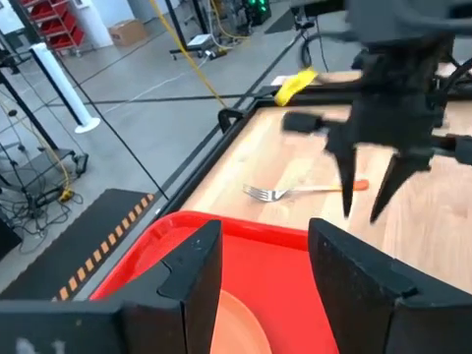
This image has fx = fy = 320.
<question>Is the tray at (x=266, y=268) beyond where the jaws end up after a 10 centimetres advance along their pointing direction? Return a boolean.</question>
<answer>true</answer>
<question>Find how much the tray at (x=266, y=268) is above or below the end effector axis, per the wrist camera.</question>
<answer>21.7 centimetres down</answer>
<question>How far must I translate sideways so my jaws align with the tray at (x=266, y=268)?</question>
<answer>3.1 centimetres to the right</answer>
